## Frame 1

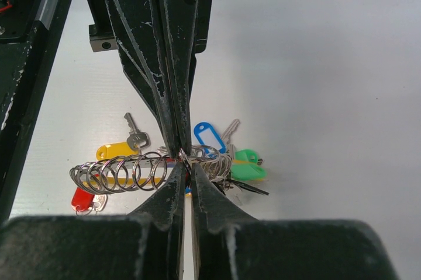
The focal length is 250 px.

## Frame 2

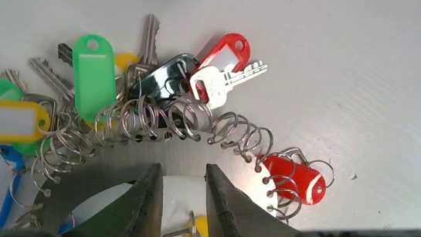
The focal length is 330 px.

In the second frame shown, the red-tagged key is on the right.
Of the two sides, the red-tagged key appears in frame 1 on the left.
